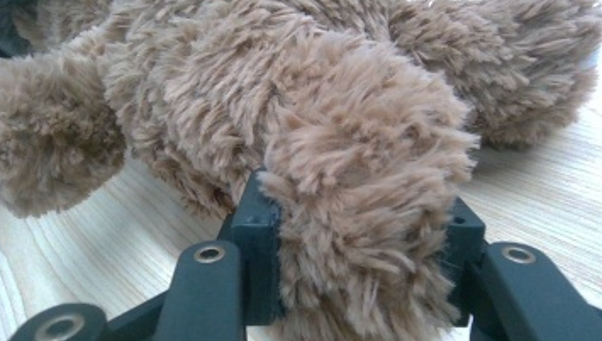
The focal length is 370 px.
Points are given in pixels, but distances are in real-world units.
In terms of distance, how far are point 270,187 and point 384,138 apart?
0.083ft

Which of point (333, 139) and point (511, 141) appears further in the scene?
point (511, 141)

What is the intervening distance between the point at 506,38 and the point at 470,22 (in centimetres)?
1.3

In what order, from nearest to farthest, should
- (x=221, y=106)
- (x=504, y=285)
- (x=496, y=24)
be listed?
(x=504, y=285), (x=221, y=106), (x=496, y=24)

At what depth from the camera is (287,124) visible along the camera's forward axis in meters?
0.080

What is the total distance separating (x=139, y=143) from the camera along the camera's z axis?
4.65 inches

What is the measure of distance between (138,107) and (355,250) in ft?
0.283

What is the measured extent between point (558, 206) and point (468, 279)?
0.336ft

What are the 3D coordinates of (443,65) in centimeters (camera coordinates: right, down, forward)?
(5.3, -3.9, 13.5)

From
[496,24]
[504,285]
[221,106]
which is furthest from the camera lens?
[496,24]

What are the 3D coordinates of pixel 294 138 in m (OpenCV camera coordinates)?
(-0.001, -0.007, 0.078)

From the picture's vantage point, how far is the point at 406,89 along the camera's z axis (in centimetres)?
7.8

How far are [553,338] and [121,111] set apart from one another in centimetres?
12.8

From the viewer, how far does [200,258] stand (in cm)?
6.7

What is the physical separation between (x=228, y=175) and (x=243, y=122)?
0.045 ft

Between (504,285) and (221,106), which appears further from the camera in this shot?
(221,106)

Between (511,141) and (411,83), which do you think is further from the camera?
(511,141)

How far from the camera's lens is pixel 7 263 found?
0.227 metres

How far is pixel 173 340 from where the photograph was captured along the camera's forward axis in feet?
0.161

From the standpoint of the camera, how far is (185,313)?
0.054m

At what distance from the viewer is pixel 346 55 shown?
85 mm

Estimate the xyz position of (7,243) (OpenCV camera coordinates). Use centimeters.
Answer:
(-19.1, 4.8, 24.3)

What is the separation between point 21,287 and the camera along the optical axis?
0.207m
